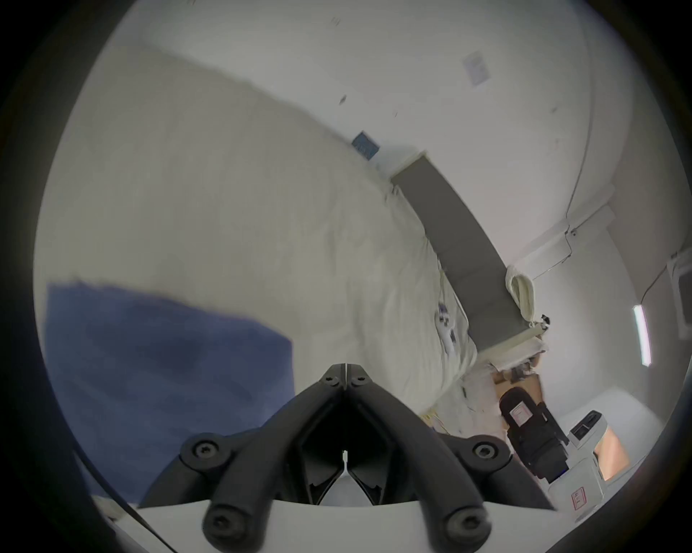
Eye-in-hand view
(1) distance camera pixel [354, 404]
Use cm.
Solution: The camera is 7.8 centimetres from pixel [354, 404].
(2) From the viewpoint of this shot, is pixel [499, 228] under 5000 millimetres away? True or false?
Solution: true
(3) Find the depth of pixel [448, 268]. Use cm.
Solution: 86.8 centimetres.
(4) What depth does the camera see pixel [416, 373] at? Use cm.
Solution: The camera is 40.9 centimetres from pixel [416, 373].
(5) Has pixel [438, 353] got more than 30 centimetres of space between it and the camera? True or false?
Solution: true
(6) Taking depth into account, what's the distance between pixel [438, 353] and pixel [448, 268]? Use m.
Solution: That's roughly 0.466 metres.
